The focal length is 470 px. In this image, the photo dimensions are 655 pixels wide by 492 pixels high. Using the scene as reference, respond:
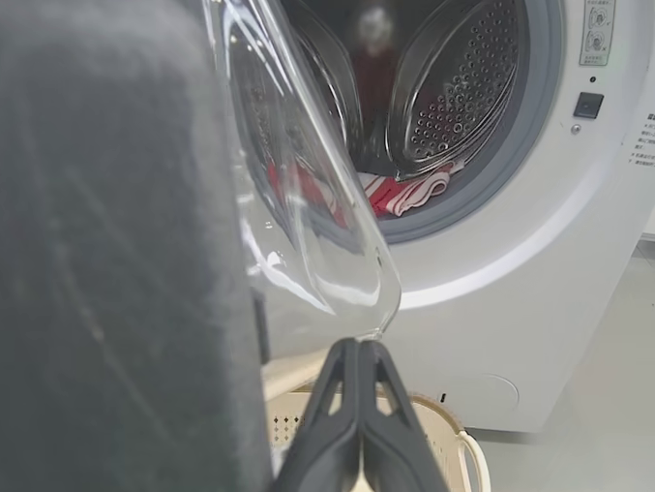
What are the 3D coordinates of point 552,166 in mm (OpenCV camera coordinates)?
(217, -76, 457)

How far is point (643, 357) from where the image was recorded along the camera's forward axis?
82.0 cm

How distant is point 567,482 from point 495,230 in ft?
1.24

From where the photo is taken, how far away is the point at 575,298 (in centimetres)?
50.6

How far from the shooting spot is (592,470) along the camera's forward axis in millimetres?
608

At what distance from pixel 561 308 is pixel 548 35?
0.28 meters

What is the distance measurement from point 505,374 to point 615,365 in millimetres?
374

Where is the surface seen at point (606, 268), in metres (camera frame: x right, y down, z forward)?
(0.294, 0.024, 0.485)

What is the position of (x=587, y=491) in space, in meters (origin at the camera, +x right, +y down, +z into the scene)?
(0.347, 0.326, 0.578)

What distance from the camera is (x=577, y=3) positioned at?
38.9cm

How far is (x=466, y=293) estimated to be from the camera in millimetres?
514

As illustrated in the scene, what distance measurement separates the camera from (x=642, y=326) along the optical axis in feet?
2.95

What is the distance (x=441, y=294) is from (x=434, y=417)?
0.14 meters

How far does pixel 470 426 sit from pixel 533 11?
1.634 ft

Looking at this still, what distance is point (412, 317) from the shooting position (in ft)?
1.76

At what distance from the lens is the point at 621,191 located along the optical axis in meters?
0.45

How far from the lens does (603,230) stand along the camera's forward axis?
464 millimetres
